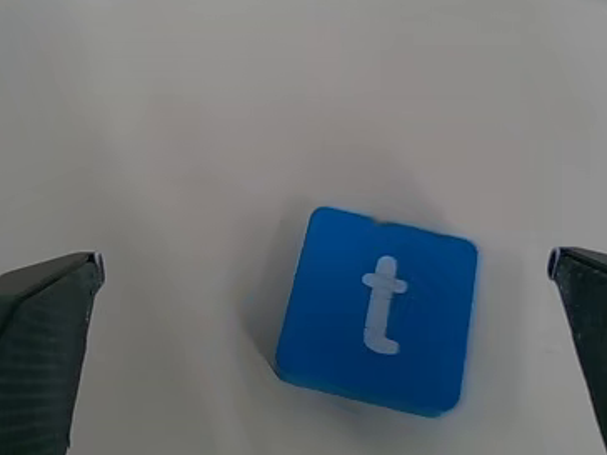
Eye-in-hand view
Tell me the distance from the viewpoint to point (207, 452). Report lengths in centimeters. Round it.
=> I'd estimate 13 cm.
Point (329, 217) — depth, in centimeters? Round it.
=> Maybe 14 cm.
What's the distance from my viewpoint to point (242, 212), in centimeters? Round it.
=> 16 cm from the camera.
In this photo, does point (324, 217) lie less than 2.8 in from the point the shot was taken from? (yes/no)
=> no
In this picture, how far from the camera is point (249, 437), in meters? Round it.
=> Roughly 0.13 m.
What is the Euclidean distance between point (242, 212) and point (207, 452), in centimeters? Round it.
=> The distance is about 6 cm.
